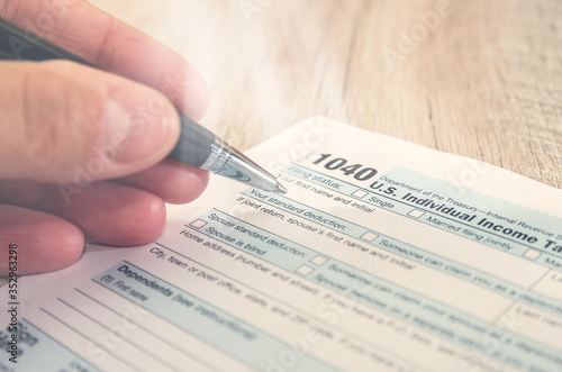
From the image, the width of the silver pen at x=219, y=157 is estimated at 0.9 cm.
The depth at the pen barrel at x=193, y=144 is 22.4 cm.
Edge to edge, the pen barrel at x=193, y=144 spans 1.1 cm.
